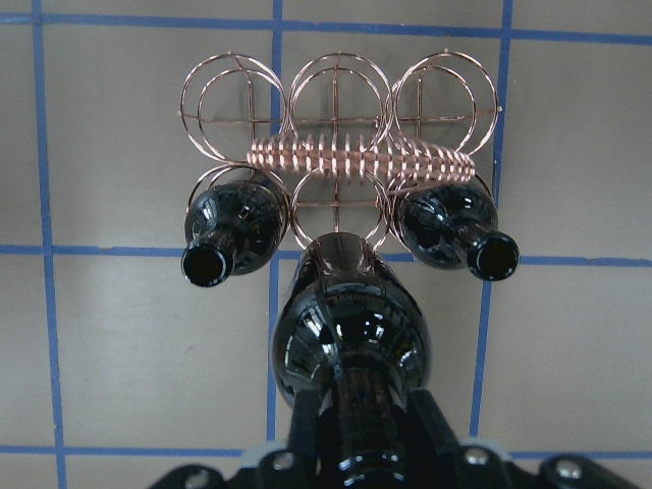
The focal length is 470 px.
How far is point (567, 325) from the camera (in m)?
0.54
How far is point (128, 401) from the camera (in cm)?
53.7
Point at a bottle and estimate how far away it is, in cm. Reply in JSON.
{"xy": [236, 221], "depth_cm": 31.1}
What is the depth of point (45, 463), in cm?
54.6
